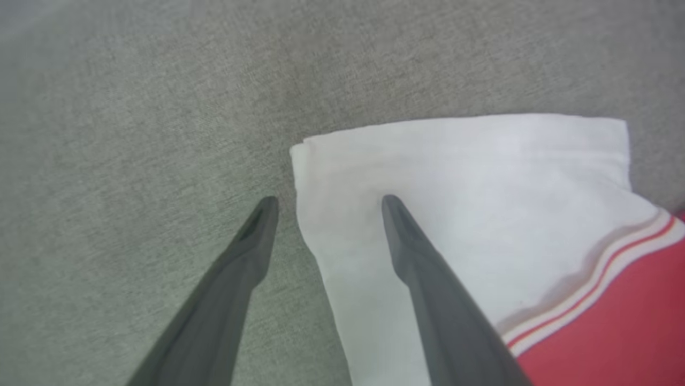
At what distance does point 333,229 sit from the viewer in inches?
4.12

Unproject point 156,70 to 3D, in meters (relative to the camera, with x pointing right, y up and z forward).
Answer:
(-0.078, 0.048, 0.107)

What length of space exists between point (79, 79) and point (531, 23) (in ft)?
0.651

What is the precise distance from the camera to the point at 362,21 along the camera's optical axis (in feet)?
0.354

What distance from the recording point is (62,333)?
0.111 m

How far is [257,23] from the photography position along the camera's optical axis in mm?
107

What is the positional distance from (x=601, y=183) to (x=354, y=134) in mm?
111

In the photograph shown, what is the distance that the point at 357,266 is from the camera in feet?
0.358

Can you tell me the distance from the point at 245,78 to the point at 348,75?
0.042 m

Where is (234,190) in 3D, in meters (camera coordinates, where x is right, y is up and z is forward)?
(-0.045, -0.003, 0.109)

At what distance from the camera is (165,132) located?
107mm

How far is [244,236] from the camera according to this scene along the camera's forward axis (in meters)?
0.081

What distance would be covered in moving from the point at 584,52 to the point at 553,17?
2.1 cm

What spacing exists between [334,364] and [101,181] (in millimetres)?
130

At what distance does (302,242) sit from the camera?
11.2 centimetres

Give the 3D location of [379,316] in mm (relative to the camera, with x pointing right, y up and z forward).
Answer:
(17, -57, 112)

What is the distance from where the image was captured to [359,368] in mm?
117

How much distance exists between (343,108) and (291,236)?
0.191 ft
